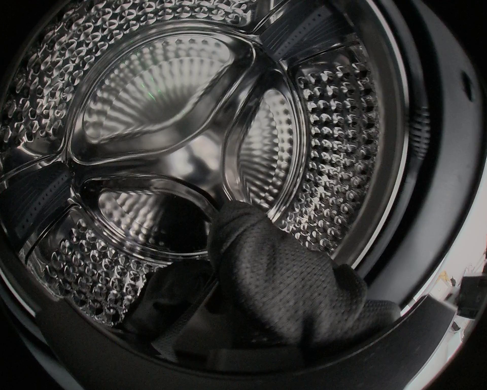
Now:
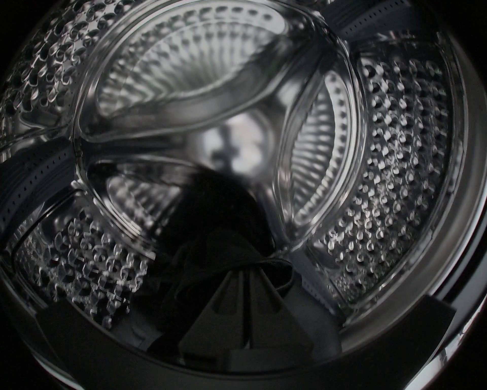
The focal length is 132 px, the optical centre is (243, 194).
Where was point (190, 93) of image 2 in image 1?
[158, 123]
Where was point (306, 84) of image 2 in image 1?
[246, 103]
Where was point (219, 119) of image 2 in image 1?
[182, 142]
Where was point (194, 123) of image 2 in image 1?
[163, 148]
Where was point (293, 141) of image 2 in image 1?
[238, 149]
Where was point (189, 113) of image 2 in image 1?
[159, 138]
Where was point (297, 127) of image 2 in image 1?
[241, 138]
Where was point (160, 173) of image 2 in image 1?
[139, 185]
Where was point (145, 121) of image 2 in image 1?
[126, 146]
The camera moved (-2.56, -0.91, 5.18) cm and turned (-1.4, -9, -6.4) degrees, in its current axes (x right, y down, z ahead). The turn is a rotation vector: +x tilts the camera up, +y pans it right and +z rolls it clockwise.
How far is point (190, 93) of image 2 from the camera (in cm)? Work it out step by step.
Match in image 1: (158, 123)
Lens distortion: too large to triangulate
Depth ≈ 10.9 cm
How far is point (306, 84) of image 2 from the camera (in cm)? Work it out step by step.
Match in image 1: (246, 103)
Lens distortion: too large to triangulate
Depth ≈ 12.4 cm
